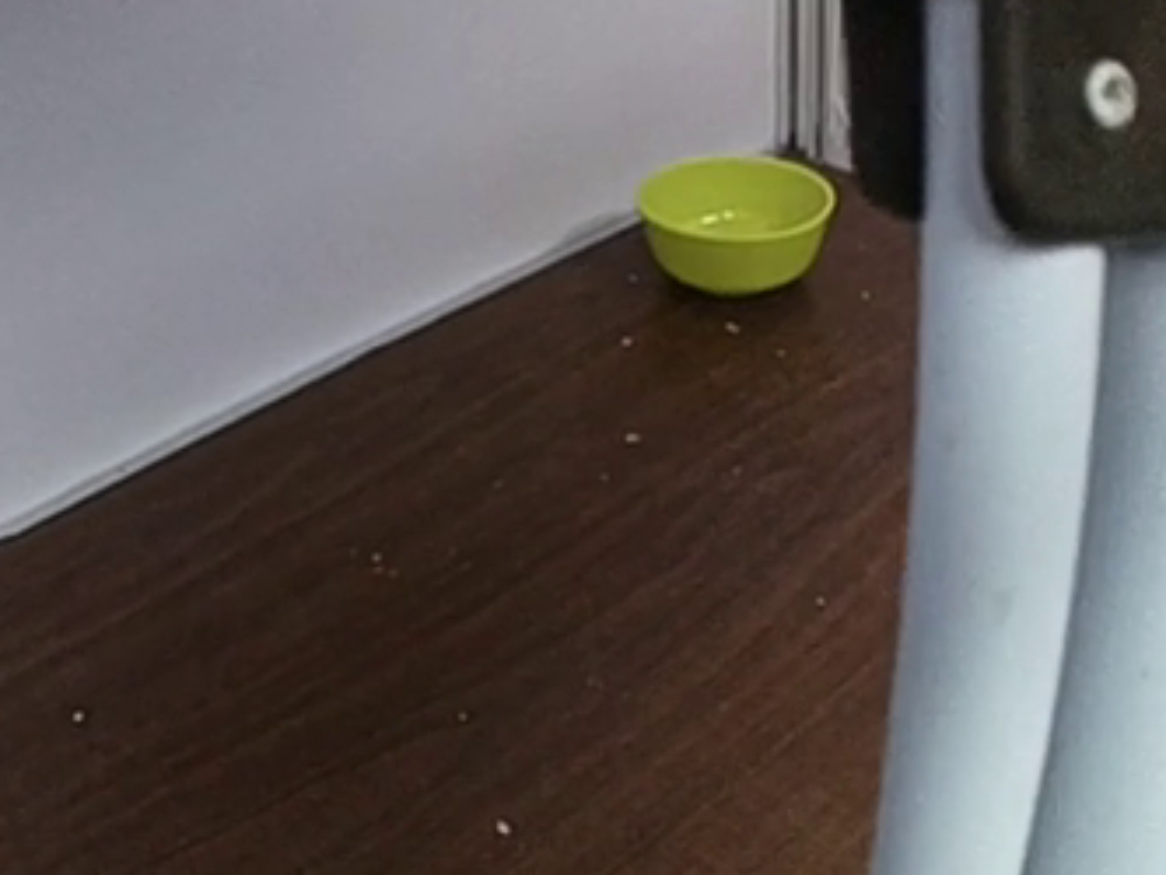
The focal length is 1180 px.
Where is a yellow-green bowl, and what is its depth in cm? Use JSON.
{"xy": [758, 246], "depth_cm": 60.9}
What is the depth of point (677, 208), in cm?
68.1
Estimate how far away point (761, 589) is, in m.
0.465
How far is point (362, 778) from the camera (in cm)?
40.8
